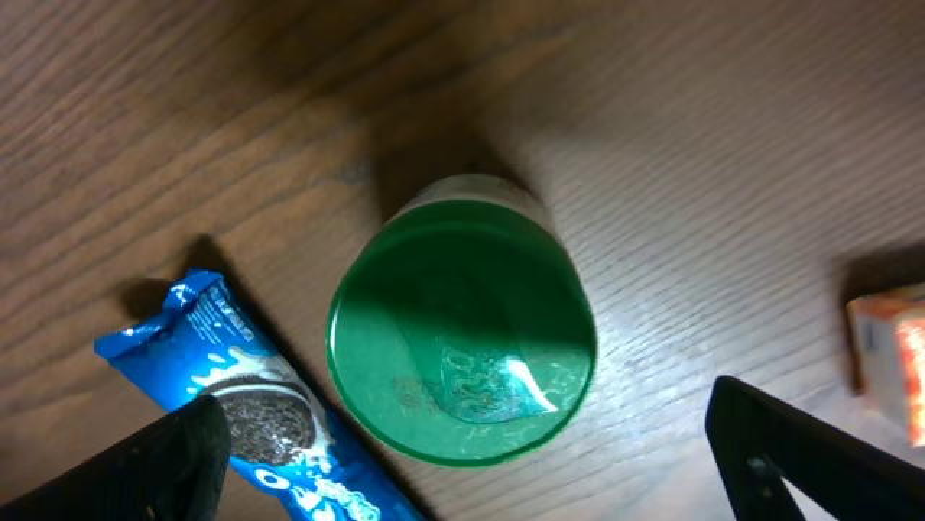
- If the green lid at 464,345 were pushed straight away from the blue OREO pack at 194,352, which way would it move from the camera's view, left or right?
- Right.
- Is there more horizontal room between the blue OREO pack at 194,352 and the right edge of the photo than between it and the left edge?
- Yes.
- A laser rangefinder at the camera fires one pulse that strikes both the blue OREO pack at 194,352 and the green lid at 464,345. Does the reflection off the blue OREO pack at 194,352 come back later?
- Yes.
